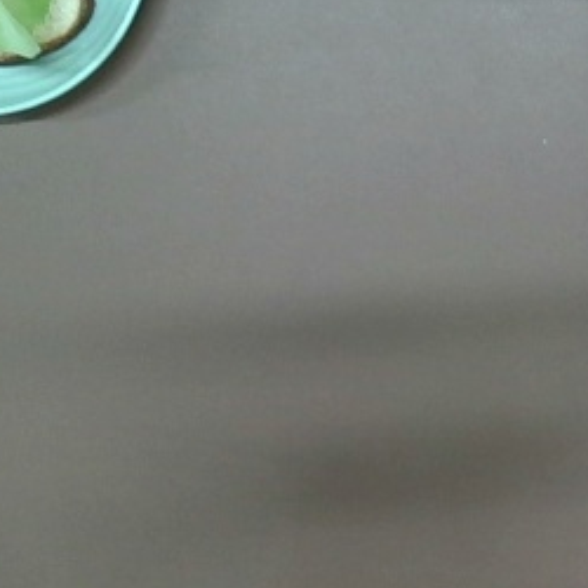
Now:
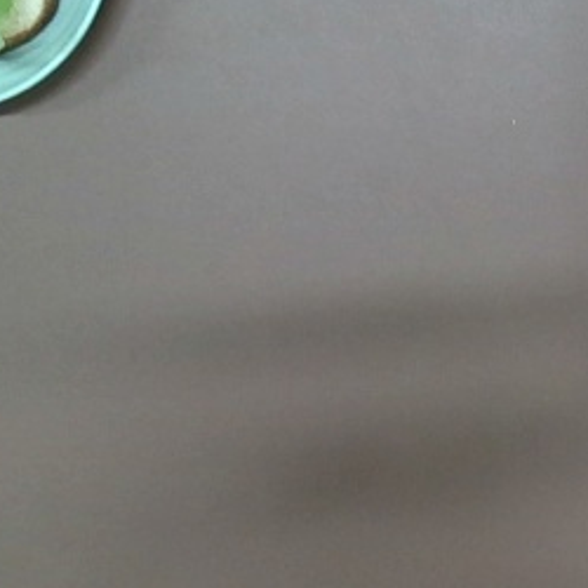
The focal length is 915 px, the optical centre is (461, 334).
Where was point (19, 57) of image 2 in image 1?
[53, 63]
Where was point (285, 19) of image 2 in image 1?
[320, 33]
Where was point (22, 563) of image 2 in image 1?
[35, 569]
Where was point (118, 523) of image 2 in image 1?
[134, 532]
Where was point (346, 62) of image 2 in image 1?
[379, 77]
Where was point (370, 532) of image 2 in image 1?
[386, 548]
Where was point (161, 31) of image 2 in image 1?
[194, 41]
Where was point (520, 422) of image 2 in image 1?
[541, 442]
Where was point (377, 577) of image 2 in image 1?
out of view
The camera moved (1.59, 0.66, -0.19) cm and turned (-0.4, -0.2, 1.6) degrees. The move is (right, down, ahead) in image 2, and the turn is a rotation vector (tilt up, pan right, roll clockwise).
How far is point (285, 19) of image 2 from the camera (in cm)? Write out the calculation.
Same point in image 1: (320, 33)
Lens distortion: small
Corrected for the turn = (320, 33) rotated by (0.4, 0.2, -1.6) degrees = (314, 30)
Shift in x = 314 - 285 = 29 px
Pixels from centre = 314 - 461 = -147 px
Depth = (focal length * move right - pixels from centre * move ahead) / shift = (915 * 1.59 - (-147) * (-0.19)) / 29 = (1454.85 - 27.93) / 29 = 1426.92 / 29 = 49.2 cm
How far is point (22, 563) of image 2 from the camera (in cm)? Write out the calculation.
Same point in image 1: (35, 569)
Lens distortion: small
Corrected for the turn = (35, 569) rotated by (0.4, 0.2, -1.6) degrees = (46, 574)
Shift in x = 46 - 22 = 24 px
Pixels from centre = 46 - 461 = -415 px
Depth = (focal length * move right - pixels from centre * move ahead) / shift = (915 * 1.59 - (-415) * (-0.19)) / 24 = (1454.85 - 78.85) / 24 = 1376 / 24 = 57.3 cm
